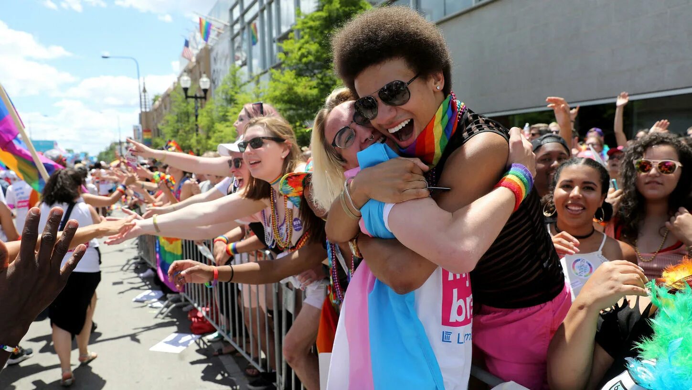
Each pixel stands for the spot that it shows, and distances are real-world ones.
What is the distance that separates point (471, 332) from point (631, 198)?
2.07 m

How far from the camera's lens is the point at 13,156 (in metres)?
4.55

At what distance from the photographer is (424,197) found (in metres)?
1.45

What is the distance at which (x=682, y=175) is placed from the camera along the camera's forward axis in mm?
2969

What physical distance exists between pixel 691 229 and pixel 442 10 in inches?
492

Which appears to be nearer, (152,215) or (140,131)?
(152,215)

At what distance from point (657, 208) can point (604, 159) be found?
3770mm

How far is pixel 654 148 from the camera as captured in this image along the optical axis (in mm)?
2998

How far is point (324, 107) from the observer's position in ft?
7.53

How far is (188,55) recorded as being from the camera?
41.5 metres

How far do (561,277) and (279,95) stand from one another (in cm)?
1540

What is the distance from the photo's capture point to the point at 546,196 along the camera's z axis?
334 centimetres

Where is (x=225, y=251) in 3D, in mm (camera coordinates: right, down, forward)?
(-1064, 500, 3912)

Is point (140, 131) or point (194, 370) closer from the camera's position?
point (194, 370)

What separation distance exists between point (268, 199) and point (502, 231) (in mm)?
2148

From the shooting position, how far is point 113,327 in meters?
6.02

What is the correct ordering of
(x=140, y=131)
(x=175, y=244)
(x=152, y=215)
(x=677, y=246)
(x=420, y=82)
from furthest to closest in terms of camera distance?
1. (x=140, y=131)
2. (x=175, y=244)
3. (x=152, y=215)
4. (x=677, y=246)
5. (x=420, y=82)

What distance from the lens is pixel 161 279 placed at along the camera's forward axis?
277 inches

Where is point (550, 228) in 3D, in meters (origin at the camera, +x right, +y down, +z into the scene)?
(1.41, 0.23, 3.05)

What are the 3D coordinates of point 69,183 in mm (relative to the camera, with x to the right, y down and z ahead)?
(-3052, -124, 4891)

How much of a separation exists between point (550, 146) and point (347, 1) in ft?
40.6

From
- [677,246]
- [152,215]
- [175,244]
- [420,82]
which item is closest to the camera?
[420,82]

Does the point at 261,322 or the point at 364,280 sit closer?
the point at 364,280
